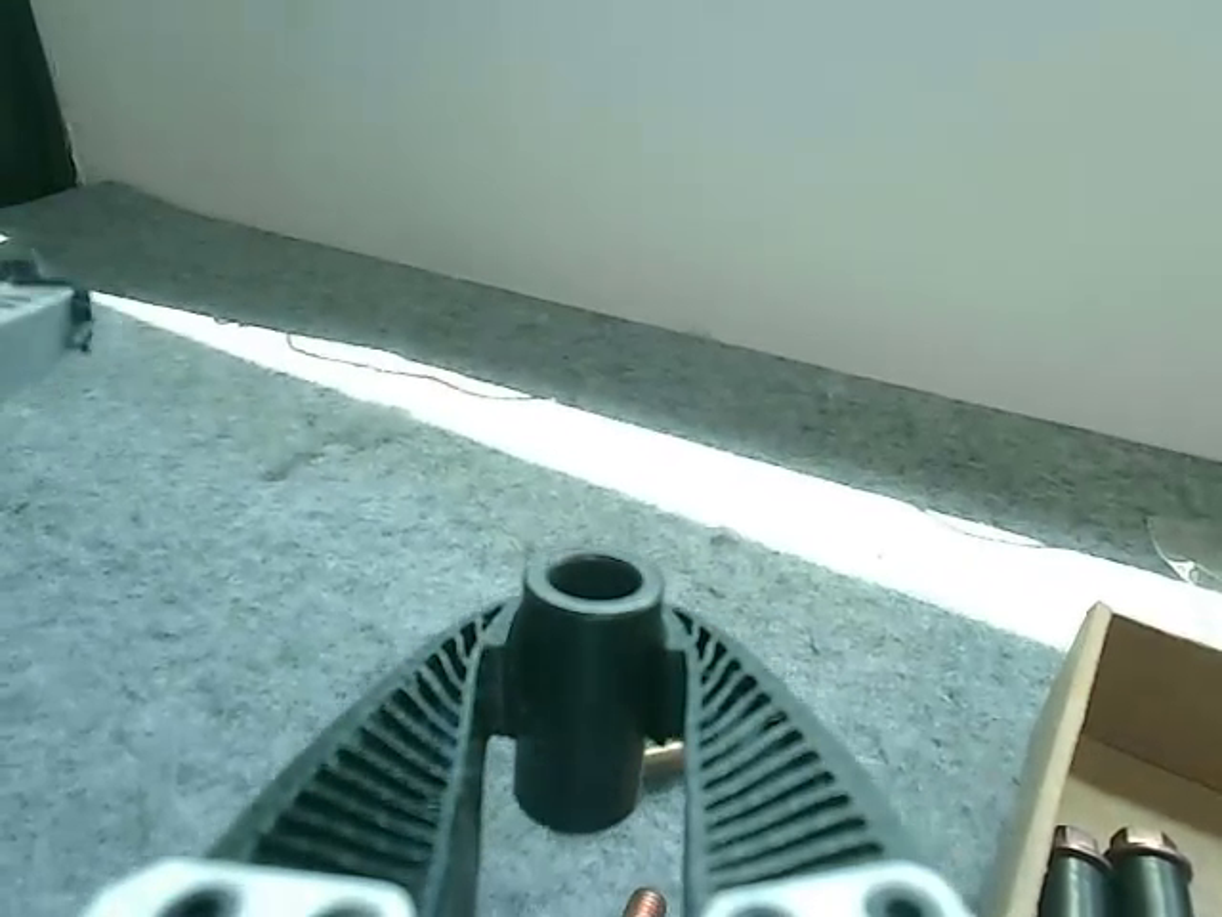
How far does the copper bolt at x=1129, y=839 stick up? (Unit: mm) 24 mm
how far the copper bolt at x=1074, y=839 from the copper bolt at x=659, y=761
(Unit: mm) 109 mm
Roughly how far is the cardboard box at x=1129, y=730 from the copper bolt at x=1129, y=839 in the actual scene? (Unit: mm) 51 mm
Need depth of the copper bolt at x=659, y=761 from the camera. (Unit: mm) 250 mm
